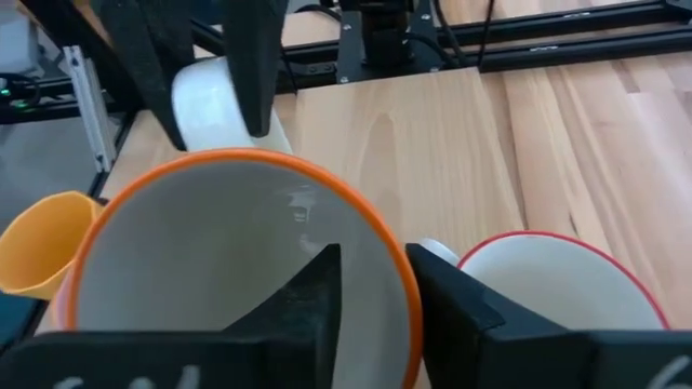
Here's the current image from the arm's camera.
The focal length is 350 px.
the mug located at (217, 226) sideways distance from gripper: 5.1 cm to the left.
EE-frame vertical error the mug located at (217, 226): 0.7 cm up.
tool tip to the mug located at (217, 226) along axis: 0.6 cm.
